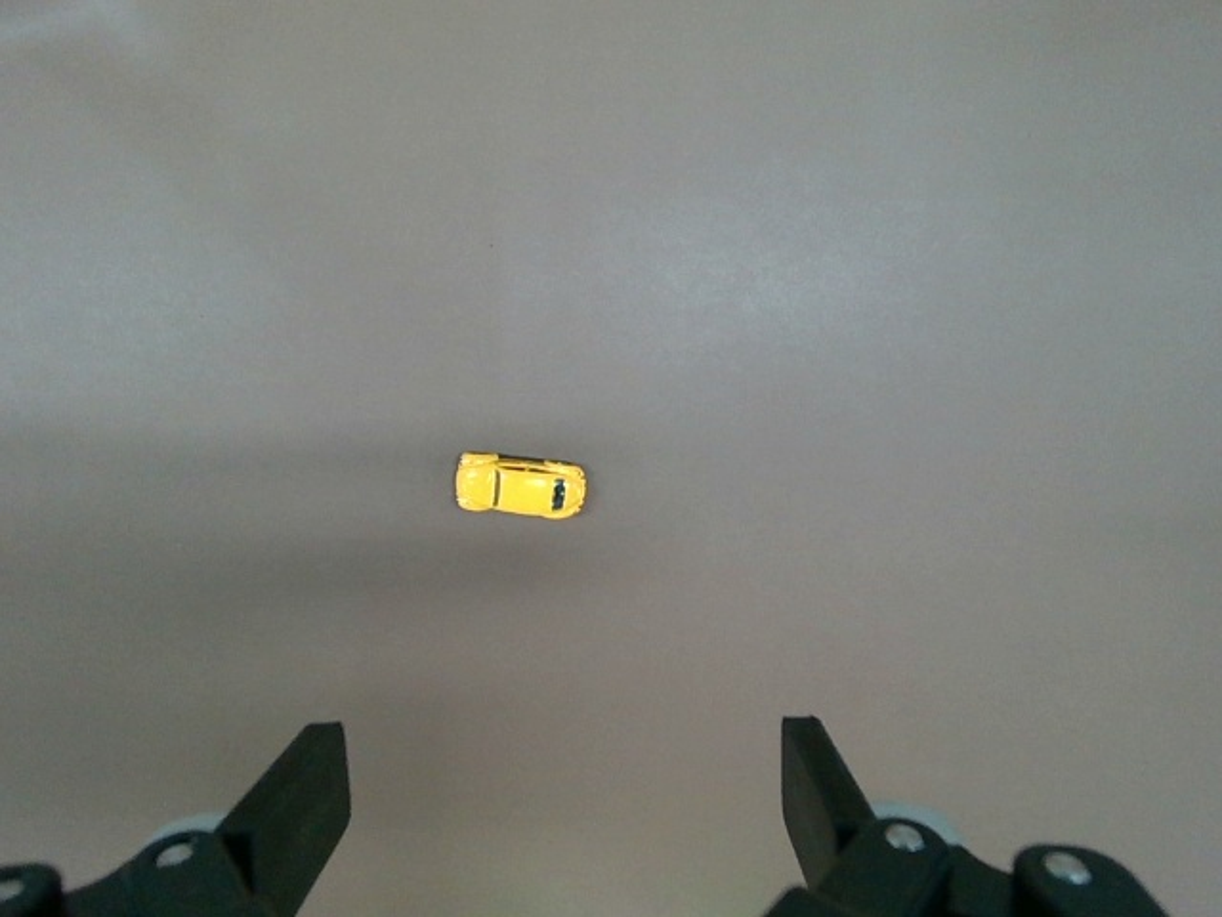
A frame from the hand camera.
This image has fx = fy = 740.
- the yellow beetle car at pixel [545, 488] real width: 0.05 metres
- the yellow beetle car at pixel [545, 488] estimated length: 0.10 metres
